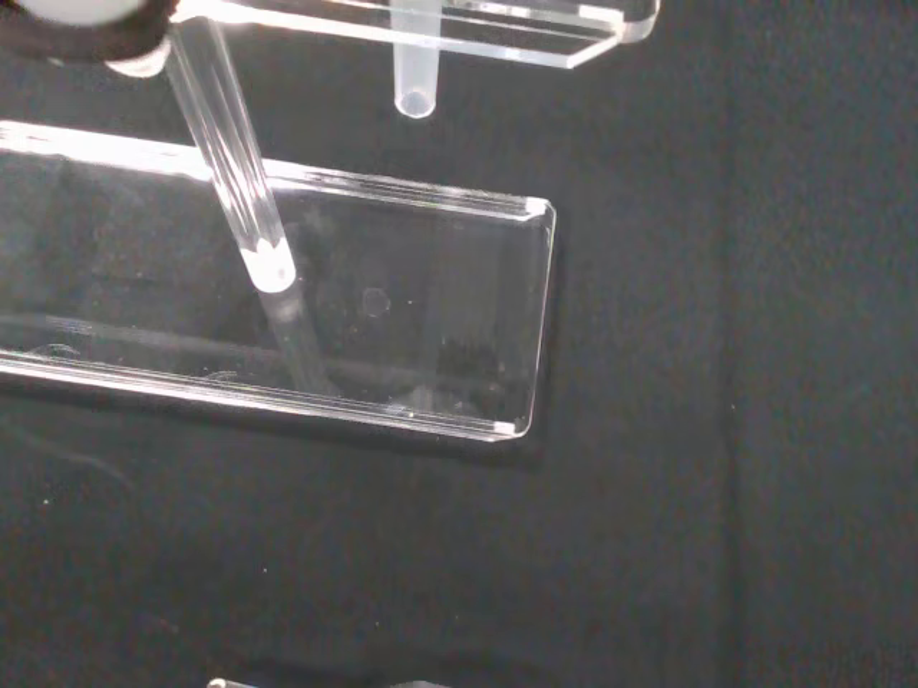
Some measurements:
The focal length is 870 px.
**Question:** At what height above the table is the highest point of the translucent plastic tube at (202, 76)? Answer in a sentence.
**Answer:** It reaches 13.2 centimetres.

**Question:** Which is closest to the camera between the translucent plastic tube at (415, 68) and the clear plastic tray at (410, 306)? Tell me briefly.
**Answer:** the translucent plastic tube

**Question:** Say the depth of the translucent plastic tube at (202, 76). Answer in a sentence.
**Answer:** It's 21.4 centimetres away.

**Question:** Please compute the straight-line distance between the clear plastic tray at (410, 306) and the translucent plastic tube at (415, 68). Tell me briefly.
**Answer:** About 13.0 centimetres apart.

